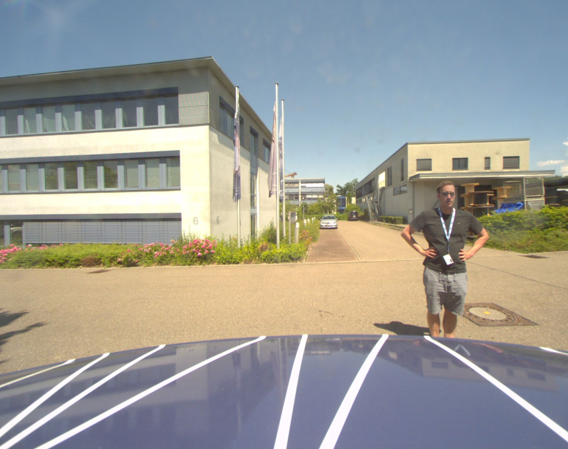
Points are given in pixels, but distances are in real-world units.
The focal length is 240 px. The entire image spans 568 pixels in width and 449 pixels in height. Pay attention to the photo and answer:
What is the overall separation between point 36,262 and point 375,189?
1465 inches

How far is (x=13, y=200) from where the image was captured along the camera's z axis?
49.3 ft

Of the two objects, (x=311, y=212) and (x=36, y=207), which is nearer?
(x=36, y=207)

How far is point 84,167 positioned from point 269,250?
12.6 m

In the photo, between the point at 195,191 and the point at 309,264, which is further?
the point at 195,191

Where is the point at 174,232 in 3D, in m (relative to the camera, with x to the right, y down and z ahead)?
(-5.58, 0.43, 12.97)

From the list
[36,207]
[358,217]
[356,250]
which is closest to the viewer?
[356,250]

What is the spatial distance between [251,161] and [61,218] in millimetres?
11496

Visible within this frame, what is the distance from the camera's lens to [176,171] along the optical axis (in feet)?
42.2

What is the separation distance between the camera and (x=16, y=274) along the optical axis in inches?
381

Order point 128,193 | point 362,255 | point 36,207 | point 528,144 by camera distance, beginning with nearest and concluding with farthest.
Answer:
point 362,255, point 128,193, point 36,207, point 528,144

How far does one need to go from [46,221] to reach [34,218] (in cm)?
88

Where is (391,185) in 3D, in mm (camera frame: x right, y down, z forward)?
(15248, -5403, 31974)

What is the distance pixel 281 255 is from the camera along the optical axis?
8203 mm

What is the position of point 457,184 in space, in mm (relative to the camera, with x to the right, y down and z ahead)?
(19056, -4291, 24090)

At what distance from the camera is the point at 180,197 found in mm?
12621

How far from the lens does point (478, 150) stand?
77.0ft

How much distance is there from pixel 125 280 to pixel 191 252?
193cm

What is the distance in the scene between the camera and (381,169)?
37128 mm

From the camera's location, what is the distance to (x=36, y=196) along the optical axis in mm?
14675

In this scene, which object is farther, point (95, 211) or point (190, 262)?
point (95, 211)

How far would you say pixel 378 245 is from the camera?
11.5 m

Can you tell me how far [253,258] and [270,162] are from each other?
11.8 ft
